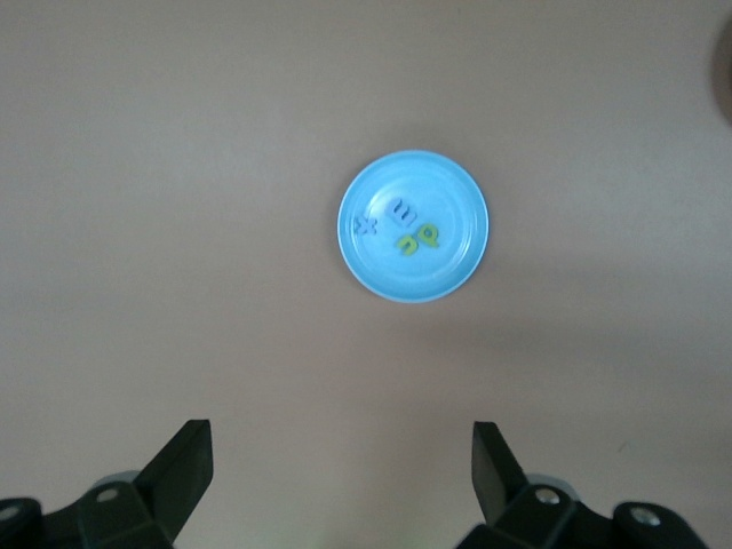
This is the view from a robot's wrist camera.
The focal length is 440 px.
Input: Does a 30 centimetres opening suffice to grasp the blue plate at 413,225 across its width?
Output: yes
Input: Find the depth of the blue plate at 413,225. No need to be exact. Tell me briefly.
Output: I'd estimate 60 centimetres.
